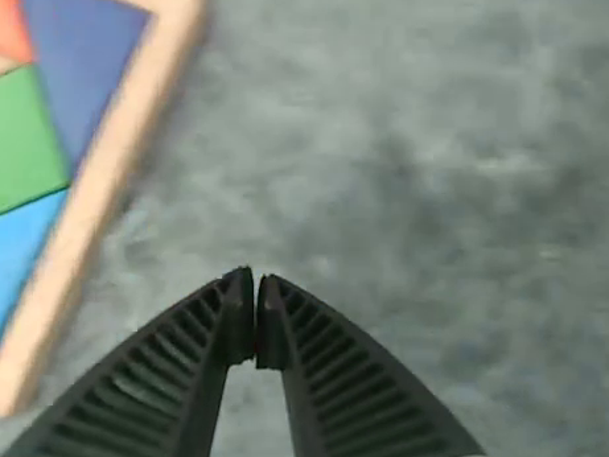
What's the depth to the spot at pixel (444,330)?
Looks like 150 millimeters.
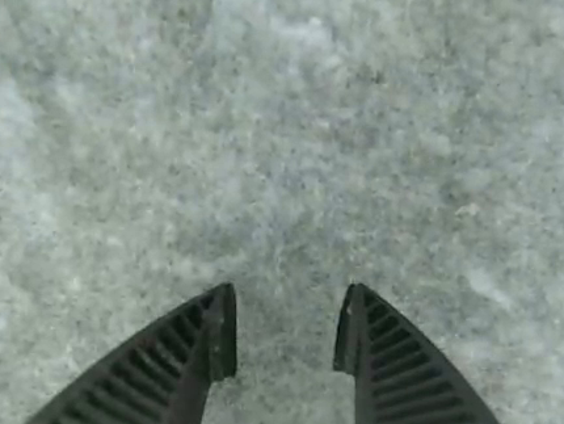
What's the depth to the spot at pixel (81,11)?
Looks like 124 millimeters.
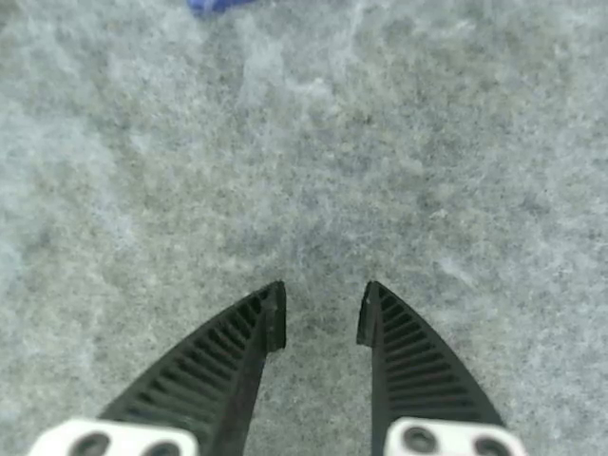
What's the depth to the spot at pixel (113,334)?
Looks like 126 millimeters.
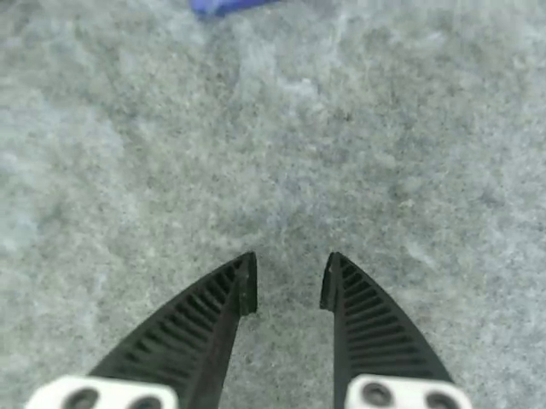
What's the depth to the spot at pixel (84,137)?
Looks like 123 millimeters.
